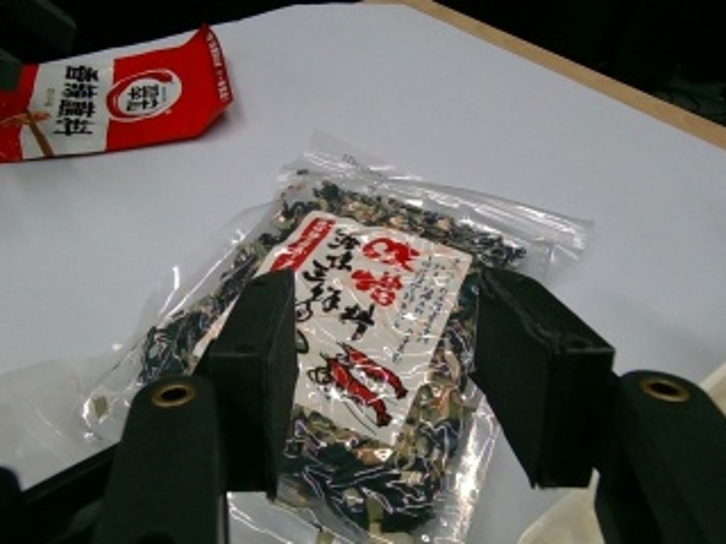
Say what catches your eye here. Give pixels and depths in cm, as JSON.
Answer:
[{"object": "red bag", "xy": [107, 103], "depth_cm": 40.4}]

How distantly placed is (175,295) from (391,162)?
0.179m

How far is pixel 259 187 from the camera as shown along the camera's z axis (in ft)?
1.103

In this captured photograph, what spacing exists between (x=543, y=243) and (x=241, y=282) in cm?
17.0

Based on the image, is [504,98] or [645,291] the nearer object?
[645,291]

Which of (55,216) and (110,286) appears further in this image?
(55,216)

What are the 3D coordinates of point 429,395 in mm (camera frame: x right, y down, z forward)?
(29, 54, 215)

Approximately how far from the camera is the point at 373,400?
0.211m

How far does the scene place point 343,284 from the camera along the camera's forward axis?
0.253 metres

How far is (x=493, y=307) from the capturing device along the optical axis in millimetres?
94

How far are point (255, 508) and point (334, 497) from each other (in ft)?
0.097

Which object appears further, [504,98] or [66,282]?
[504,98]

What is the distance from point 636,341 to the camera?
0.254m

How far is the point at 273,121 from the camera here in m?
0.395

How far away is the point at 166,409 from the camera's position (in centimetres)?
6.5

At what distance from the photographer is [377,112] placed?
407 millimetres

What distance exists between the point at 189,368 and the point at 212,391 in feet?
0.523

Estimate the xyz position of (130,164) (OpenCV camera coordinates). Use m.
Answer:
(-0.169, -0.078, 0.350)
